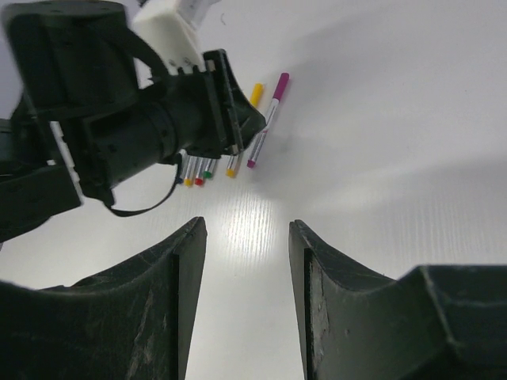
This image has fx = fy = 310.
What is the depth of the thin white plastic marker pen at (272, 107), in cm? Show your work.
True size ≈ 14.1 cm
Edge pixels: (250, 168), (286, 73)
Size in pixels = √((286 - 250)² + (168 - 73)²) = 102 px
Distance from the camera = focal length × true size / size in pixels = 310 × 14.1 / 102 = 42.9 cm
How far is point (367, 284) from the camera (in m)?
0.071
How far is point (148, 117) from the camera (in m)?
0.247
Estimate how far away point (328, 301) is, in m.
0.067
